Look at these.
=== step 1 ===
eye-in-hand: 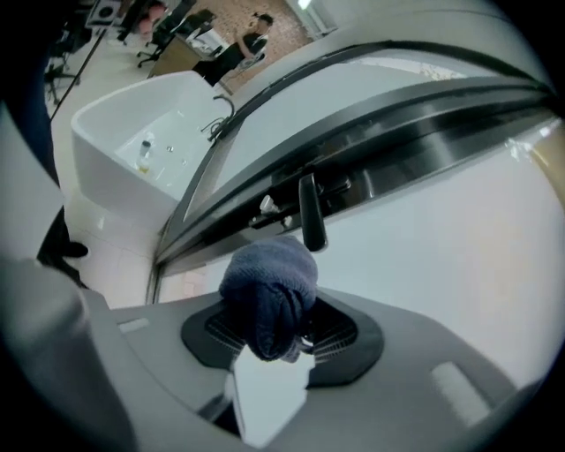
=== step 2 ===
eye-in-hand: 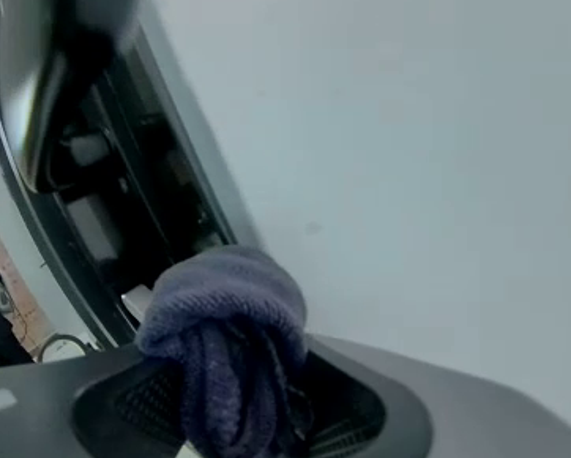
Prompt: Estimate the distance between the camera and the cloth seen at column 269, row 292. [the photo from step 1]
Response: Around 74 millimetres.

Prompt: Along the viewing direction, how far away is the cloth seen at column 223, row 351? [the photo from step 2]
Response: The camera is 78 millimetres from the cloth seen at column 223, row 351.

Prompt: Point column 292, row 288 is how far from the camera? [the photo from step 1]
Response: 76 millimetres, roughly.

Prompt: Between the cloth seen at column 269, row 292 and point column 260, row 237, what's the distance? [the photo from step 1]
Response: 185 millimetres

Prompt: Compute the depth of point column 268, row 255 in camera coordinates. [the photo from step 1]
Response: It's about 81 millimetres away.

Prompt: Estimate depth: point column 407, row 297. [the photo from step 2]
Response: Close to 93 millimetres.

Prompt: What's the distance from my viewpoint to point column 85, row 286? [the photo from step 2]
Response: It's roughly 139 millimetres from the lens.

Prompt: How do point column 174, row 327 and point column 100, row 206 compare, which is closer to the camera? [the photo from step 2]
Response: The closer one is point column 174, row 327.

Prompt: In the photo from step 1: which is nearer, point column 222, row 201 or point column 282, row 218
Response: The nearer one is point column 282, row 218.

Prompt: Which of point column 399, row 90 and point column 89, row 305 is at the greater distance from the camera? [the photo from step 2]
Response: I'd go with point column 89, row 305.

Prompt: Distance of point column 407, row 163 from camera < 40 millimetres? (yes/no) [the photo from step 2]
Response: no

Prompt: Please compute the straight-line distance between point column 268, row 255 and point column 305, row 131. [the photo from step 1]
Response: ~263 millimetres

